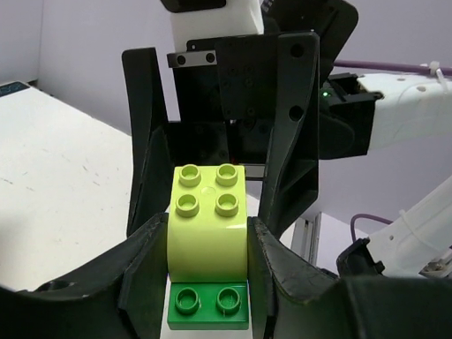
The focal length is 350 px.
the yellow-green lego near (207, 229) measured length ... 5.0 centimeters.
the yellow-green lego near (207, 229) measured width ... 3.1 centimeters.
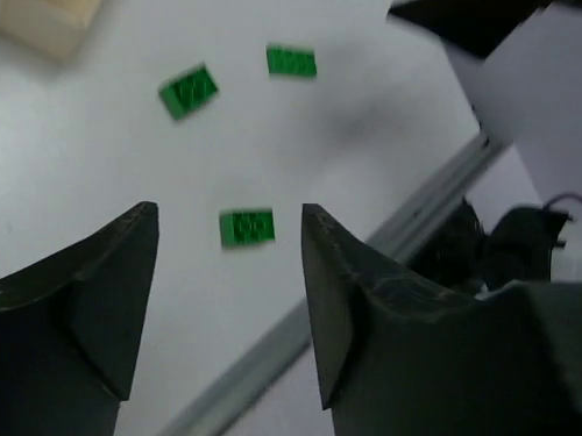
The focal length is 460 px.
the green brick near (189, 92) measured length ... 5.2 centimeters.
the green brick near (189, 92) measured width ... 3.3 centimeters.
